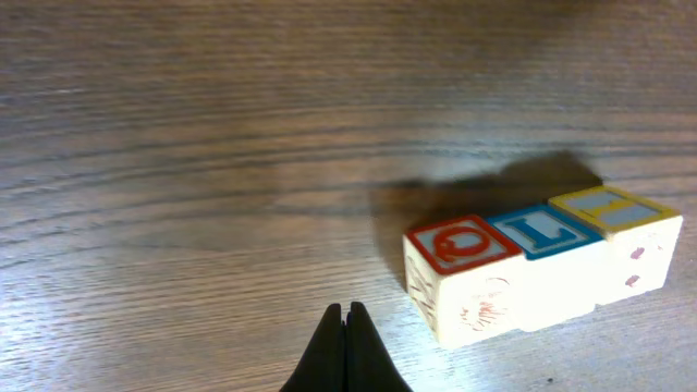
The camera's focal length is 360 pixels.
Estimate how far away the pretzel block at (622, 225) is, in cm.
13.1
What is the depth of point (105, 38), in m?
0.09
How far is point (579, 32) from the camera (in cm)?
11.9
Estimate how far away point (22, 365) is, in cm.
11.5
